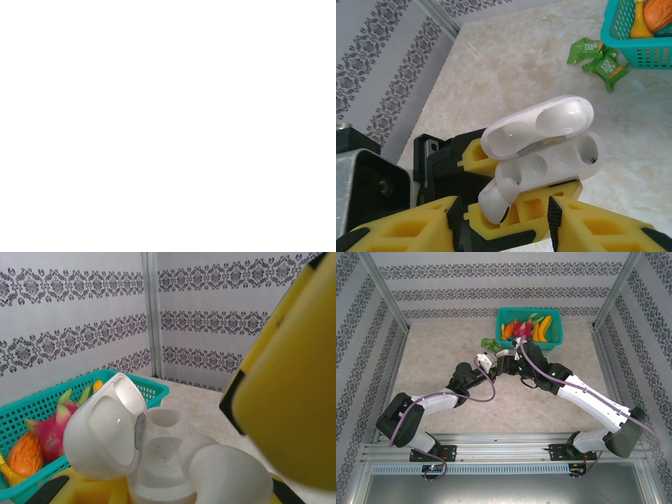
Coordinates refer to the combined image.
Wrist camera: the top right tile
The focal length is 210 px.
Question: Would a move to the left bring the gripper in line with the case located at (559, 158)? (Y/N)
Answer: N.

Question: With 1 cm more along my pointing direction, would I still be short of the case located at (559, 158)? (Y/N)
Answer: Y.

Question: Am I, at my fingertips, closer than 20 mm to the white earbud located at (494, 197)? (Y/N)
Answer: Y.

